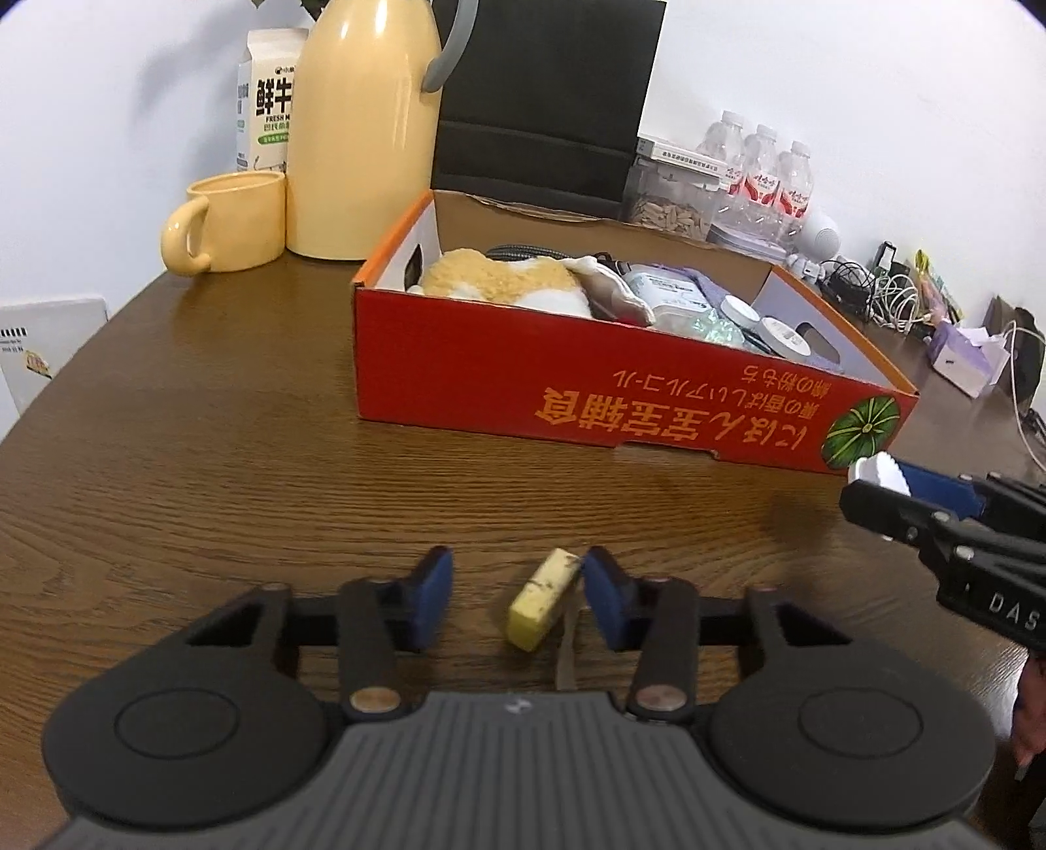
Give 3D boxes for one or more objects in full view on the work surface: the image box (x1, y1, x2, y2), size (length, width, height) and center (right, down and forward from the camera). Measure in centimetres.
small yellow block: [506, 549, 581, 652], [3.2, 1.4, 2.2], [0.6, 6.1, 15.8] cm

